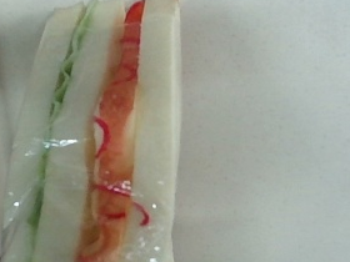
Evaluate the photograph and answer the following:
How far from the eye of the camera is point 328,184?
0.719ft

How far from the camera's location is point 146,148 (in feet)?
0.41

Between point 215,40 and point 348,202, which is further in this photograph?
point 348,202

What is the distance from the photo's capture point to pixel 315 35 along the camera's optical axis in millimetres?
198

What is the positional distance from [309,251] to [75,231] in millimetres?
150

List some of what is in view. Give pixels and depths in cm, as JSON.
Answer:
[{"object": "sandwich", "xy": [92, 175], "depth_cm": 11.8}]

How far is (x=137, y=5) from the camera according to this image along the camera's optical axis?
166 mm

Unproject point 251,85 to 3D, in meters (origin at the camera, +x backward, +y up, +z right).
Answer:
(-0.205, 0.019, 0.032)

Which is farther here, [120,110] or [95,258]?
[120,110]

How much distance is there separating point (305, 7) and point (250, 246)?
4.38 inches

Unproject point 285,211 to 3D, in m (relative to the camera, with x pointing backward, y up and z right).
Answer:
(-0.224, -0.037, 0.050)

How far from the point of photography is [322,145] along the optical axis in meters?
0.21

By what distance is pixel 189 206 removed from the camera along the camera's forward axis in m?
0.22

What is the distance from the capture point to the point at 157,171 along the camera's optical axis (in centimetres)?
12.4

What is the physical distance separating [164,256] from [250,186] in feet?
0.36

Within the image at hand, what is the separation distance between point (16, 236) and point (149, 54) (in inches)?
2.52

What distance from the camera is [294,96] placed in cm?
20.6
